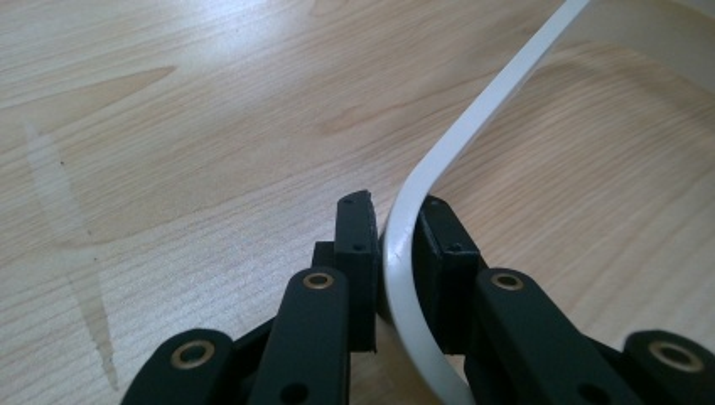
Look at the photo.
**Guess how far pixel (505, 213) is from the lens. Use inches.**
5.3 in

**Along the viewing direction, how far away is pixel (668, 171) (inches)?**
6.0 in

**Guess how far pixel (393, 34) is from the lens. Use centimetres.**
16.5 cm

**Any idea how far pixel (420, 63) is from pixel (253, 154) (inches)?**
3.3 in

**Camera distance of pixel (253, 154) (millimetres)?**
132 mm

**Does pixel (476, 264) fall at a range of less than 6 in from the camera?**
yes

